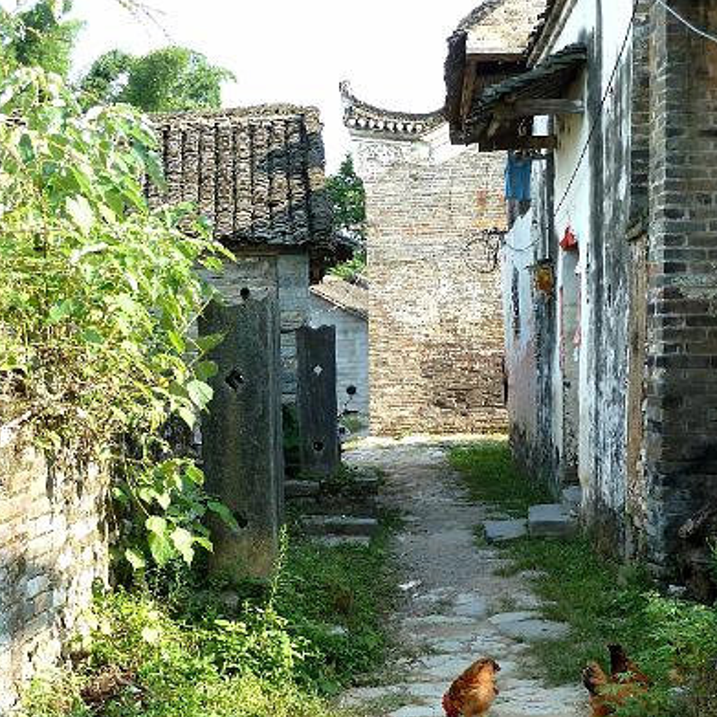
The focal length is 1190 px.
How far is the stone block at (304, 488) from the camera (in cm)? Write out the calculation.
Endpoints: (284, 489), (320, 487)
Physical span ≈ 39.4 cm
Span in the image = √((320 - 284)² + (489 - 487)²) = 36 px
Distance from the camera = focal length · physical span / span in the image = 1190 · 39.4 / 36 = 1302.4 cm
